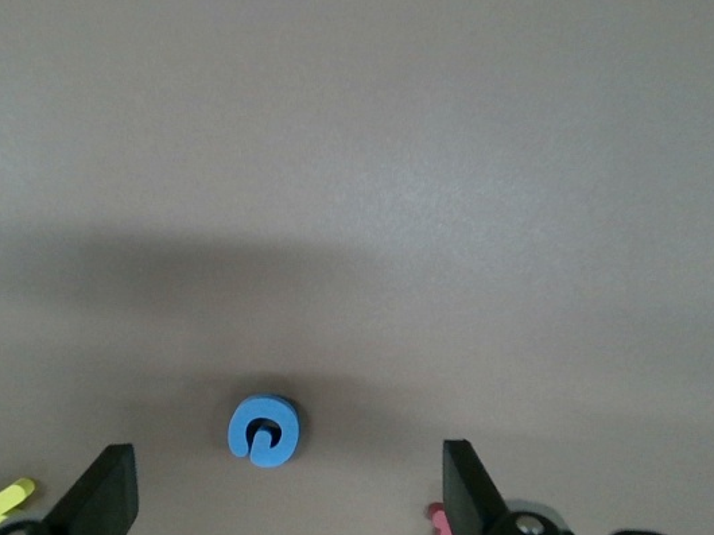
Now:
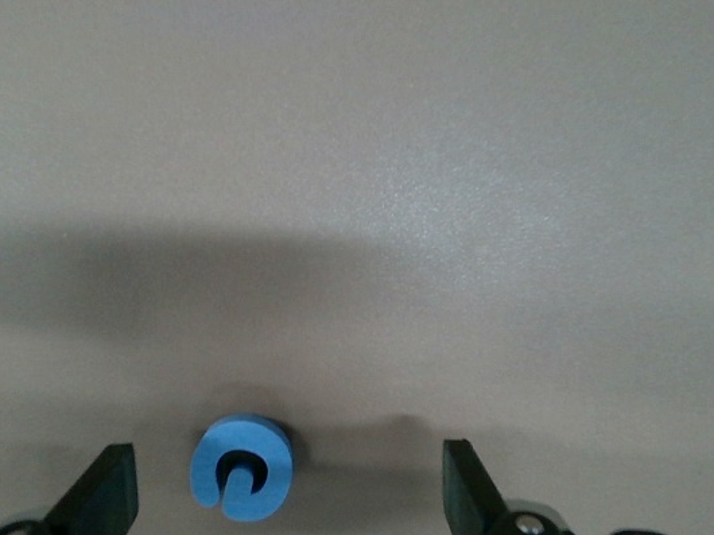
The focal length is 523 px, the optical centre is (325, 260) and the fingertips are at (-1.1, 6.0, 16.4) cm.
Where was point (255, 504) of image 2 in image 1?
[273, 455]
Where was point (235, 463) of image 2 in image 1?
[259, 426]
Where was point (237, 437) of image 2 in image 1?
[260, 408]
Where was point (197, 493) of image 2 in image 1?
[233, 447]
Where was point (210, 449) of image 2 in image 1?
[242, 416]
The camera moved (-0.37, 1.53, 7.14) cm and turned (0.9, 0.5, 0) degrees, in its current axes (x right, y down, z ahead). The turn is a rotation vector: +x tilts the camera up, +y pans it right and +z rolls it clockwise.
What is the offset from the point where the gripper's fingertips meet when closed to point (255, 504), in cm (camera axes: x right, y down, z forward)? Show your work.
Match in image 1: (273, 455)
Lens distortion: small
With the camera's turn undone = (273, 455) rotated by (-0.9, -0.5, 0) degrees = (268, 465)
Shift in y = 465 − 504 = -39 px
Pixels from centre = 465 − 260 = 205 px
Depth = (focal length × move down − pixels from centre × move ahead) / shift = (523 × 1.53 − 205 × 7.14) / (-39) = (800.19 − 1463.7) / (-39) = -663.51 / (-39) = 17.0 cm
Right of the camera = (x − centre x) × depth / focal length = (255 − 325) × 17.0 / 523 = -2.3 cm
Down from the camera = (y − centre y) × depth / focal length = (504 − 260) × 17.0 / 523 = 7.9 cm
From the fingertips = (right, down, depth) − fingertips = (-2.3, 7.9, 17.0) − (-1.1, 6.0, 16.4) = (-1.2, 1.9, 0.6) cm
If I closed now, would that point be between the fingertips? no
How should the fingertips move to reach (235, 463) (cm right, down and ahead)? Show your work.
Match in image 1: (259, 426)
Lens distortion: small
With the camera's turn undone = (259, 426) rotated by (-0.9, -0.5, 0) degrees = (254, 435)
Shift in y = 435 − 463 = -28 px
Pixels from centre = 435 − 260 = 175 px
Depth = (focal length × move down − pixels from centre × move ahead) / shift = (523 × 1.53 − 175 × 7.14) / (-28) = (800.19 − 1249.5) / (-28) = -449.31 / (-28) = 16.0 cm
Right of the camera = (x − centre x) × depth / focal length = (235 − 325) × 16.0 / 523 = -2.8 cm
Down from the camera = (y − centre y) × depth / focal length = (463 − 260) × 16.0 / 523 = 6.2 cm
From the fingertips = (right, down, depth) − fingertips = (-2.8, 6.2, 16.0) − (-1.1, 6.0, 16.4) = (-1.7, 0.2, -0.4) cm
If I closed now, would that point be between the fingertips? yes
